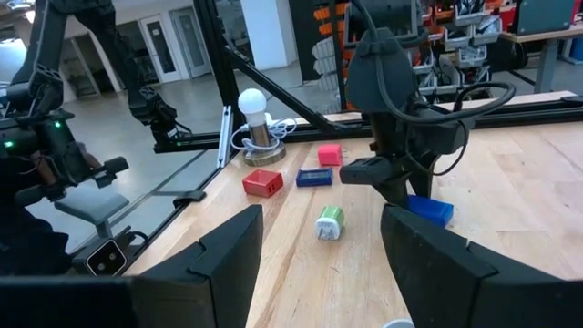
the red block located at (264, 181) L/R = Left
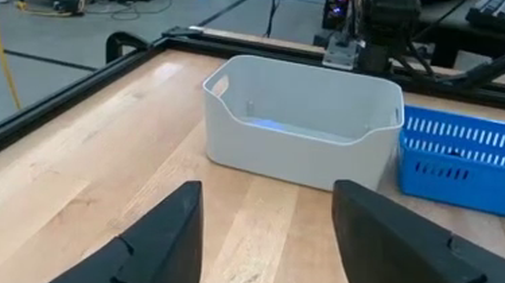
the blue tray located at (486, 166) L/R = Right
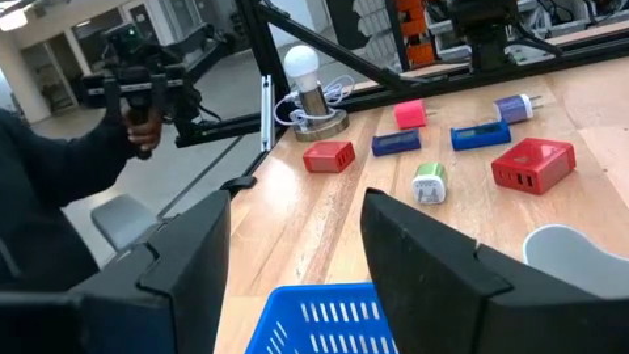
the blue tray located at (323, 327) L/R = Right
